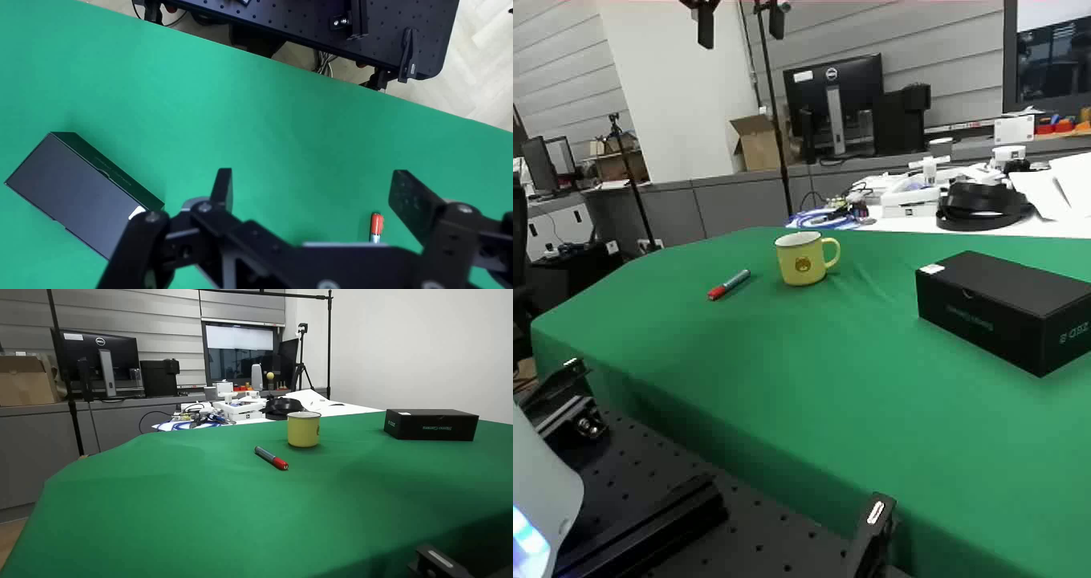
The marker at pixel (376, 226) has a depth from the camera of 56.9 centimetres.
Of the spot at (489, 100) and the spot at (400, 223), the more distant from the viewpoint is the spot at (489, 100).
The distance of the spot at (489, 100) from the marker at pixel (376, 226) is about 135.4 centimetres.
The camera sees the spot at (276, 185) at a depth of 55.8 centimetres.
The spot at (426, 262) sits 7.8 centimetres from the camera.
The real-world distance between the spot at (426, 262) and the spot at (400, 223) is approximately 58.0 centimetres.
